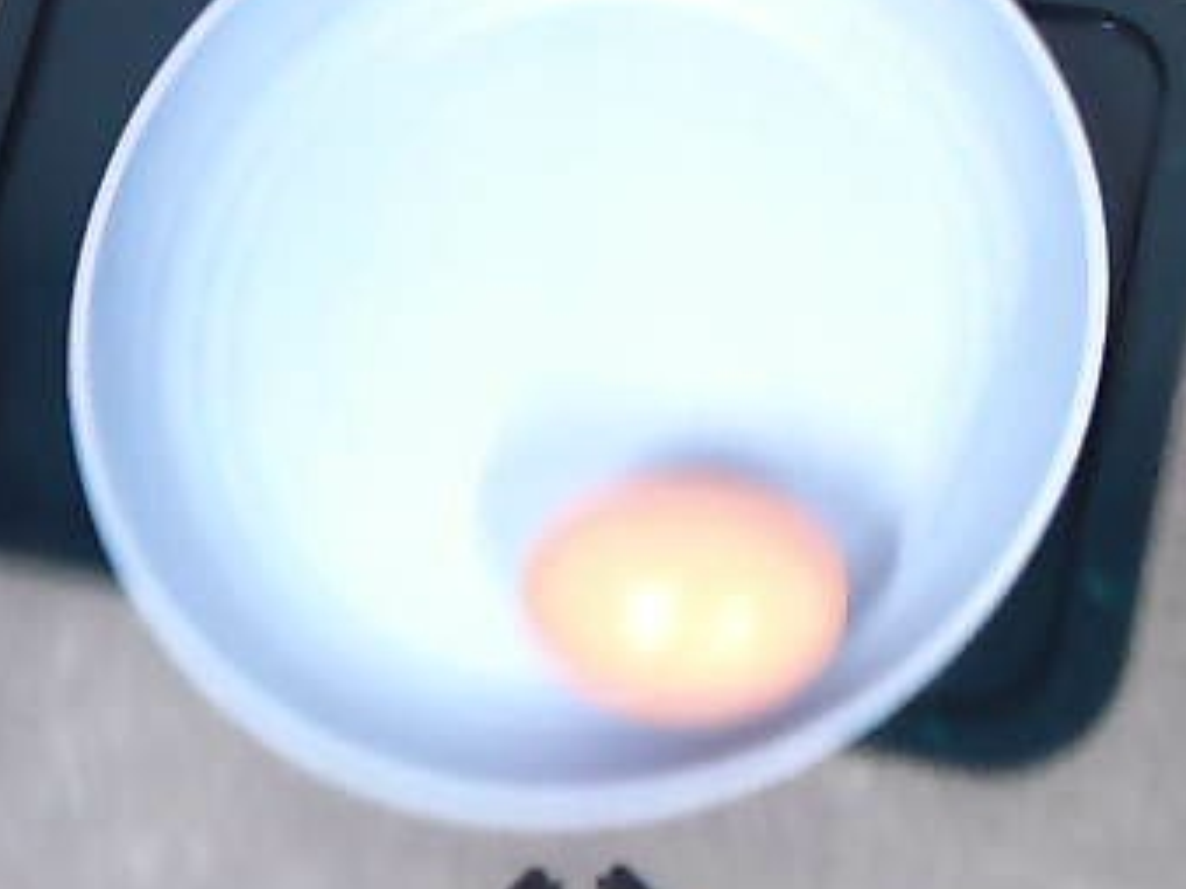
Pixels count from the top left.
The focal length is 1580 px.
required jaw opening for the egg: 2.3 inches
